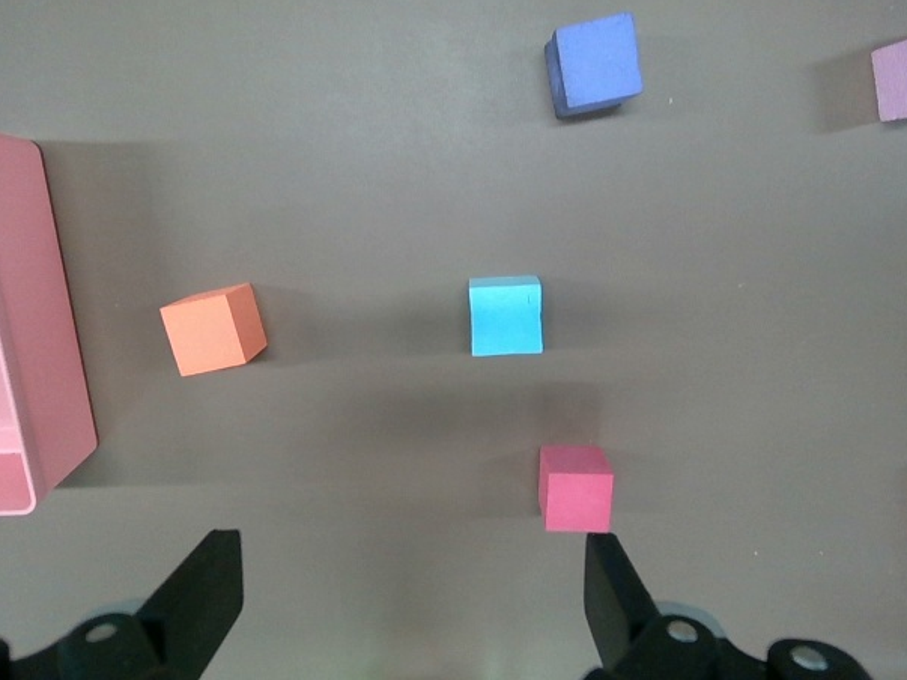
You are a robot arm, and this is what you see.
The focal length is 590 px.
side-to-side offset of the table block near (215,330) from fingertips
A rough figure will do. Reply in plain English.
The TCP must translate sideways to align with the table block near (215,330), by 19cm to the left.
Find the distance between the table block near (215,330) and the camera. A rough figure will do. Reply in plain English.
Judging by eye, the table block near (215,330) is 49cm from the camera.
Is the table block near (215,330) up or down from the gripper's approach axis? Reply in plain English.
In the tool frame, pointing straight at the table block near (215,330) requires the gripper to move up.
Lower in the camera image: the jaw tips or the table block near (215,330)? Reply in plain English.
In the camera image, the jaw tips appear lower than the table block near (215,330).
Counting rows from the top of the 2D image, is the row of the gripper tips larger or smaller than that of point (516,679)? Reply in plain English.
The row number is smaller for the gripper tips.
